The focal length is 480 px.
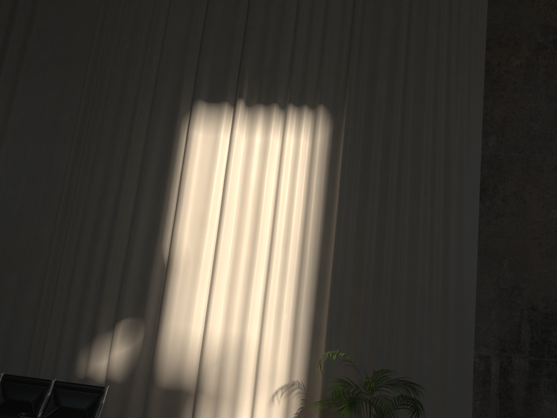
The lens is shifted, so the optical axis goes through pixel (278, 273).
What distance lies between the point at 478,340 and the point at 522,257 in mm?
1085

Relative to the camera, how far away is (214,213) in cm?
589

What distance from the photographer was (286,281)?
18.3 ft

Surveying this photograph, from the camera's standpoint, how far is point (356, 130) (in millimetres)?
5836

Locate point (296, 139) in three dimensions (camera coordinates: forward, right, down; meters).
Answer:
(5.92, 0.23, -1.67)

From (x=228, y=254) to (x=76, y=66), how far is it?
3.45m

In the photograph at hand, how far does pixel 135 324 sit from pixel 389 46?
4.65m

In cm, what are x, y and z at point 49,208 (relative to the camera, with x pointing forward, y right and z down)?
(618, -296, -85)

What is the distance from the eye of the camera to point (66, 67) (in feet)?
21.5

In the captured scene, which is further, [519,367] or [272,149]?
[272,149]

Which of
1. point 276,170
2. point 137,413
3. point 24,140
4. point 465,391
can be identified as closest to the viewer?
point 465,391

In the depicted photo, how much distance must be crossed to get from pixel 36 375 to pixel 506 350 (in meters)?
5.52

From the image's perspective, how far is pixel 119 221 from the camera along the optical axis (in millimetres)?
5976

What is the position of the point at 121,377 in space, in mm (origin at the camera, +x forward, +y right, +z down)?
(5643, -1859, 1224)

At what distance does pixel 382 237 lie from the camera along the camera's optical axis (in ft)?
18.1

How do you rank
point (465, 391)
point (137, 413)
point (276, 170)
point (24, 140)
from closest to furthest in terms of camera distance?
point (465, 391) < point (137, 413) < point (276, 170) < point (24, 140)

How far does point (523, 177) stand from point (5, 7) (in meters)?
7.38

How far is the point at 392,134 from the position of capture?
574cm

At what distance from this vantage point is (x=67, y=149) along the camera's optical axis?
6341mm

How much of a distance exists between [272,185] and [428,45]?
2580 millimetres

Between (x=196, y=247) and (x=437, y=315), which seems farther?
(x=196, y=247)

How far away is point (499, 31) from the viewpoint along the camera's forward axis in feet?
19.7
